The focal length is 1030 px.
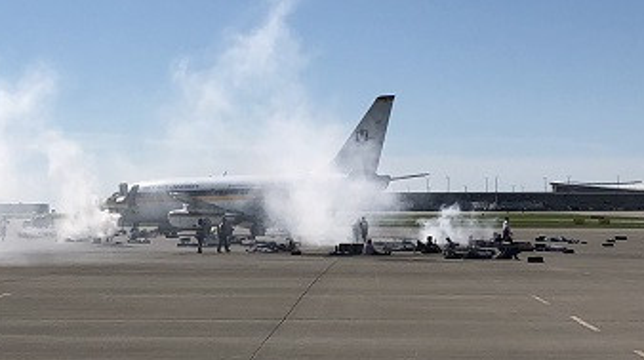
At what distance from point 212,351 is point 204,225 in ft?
186

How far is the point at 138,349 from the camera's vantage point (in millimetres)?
19157

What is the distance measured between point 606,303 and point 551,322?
5413 millimetres

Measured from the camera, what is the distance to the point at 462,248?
56825 mm

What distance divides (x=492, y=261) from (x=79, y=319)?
99.6 feet

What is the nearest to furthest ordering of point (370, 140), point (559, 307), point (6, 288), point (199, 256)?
point (559, 307) < point (6, 288) < point (199, 256) < point (370, 140)

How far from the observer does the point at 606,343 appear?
20.4m

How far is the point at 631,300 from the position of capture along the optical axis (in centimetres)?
2996

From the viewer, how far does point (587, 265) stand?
47.6 m

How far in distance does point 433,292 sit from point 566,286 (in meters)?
5.16

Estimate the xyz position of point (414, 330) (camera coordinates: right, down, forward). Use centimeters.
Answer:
(193, 318, 2247)

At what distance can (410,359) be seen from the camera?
1814 centimetres

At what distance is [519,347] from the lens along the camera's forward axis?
64.8 feet

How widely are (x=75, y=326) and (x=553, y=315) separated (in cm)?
1143

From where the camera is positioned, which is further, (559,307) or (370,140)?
(370,140)

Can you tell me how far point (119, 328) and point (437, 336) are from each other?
6.83 metres

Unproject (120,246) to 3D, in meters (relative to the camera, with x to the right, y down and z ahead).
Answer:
(-14.66, 4.87, 74.51)

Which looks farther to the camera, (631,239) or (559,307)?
(631,239)

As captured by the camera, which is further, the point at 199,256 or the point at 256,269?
the point at 199,256

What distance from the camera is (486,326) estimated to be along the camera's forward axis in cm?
2326

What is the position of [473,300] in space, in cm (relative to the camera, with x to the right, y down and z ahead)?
(425, 337, 3000)

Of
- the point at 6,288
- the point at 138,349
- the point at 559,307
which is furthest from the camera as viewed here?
the point at 6,288

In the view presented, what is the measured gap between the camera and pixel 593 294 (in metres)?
32.1
